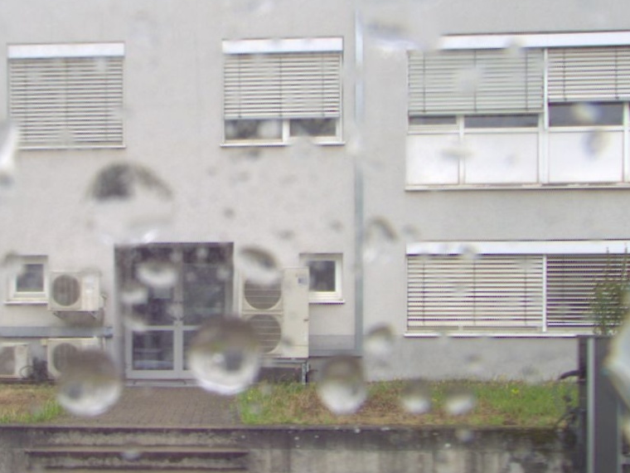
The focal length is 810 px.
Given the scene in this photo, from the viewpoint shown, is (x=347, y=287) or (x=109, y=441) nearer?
(x=109, y=441)

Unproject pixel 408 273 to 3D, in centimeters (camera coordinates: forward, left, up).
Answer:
(1327, -141, -58)

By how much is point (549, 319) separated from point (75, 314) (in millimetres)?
7405

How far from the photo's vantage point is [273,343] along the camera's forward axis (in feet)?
40.4

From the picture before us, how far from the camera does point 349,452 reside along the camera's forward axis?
7.34 meters

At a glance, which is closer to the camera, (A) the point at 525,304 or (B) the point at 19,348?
(B) the point at 19,348

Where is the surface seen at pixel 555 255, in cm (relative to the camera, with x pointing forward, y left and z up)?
(1363, -364, -33)

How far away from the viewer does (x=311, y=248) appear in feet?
42.8

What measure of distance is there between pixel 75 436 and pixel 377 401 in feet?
13.7

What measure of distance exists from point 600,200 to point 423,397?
5131 mm

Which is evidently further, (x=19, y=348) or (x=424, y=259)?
(x=424, y=259)

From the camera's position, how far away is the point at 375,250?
1315 cm

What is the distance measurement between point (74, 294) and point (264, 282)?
9.53 ft

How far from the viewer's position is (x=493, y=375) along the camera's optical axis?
13.2 meters

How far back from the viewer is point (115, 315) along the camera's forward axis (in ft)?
42.2

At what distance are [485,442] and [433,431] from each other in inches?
18.1

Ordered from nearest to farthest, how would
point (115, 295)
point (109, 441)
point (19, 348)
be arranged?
point (109, 441) < point (19, 348) < point (115, 295)

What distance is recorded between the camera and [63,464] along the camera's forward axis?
6.75 metres

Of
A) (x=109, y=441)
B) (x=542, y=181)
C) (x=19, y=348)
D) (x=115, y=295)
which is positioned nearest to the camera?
(x=109, y=441)

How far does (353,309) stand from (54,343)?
4684 millimetres

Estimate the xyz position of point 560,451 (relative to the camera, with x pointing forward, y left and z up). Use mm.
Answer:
(7594, -2141, -1841)

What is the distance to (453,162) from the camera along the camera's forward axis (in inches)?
537

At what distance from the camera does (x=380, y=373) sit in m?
12.9
